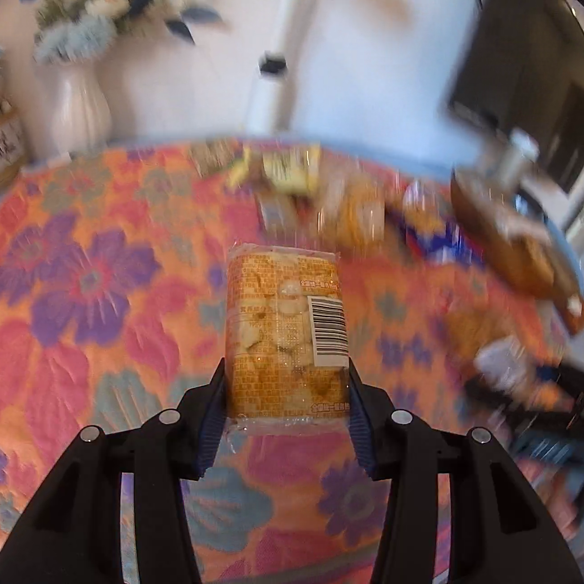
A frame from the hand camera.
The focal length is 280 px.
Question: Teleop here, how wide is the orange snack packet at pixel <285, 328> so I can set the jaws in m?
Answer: 0.049 m

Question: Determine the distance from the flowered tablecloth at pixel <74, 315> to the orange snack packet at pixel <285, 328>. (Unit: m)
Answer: 0.156 m

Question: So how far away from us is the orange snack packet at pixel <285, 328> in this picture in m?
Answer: 0.106 m

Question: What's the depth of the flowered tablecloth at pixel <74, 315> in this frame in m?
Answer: 0.154 m

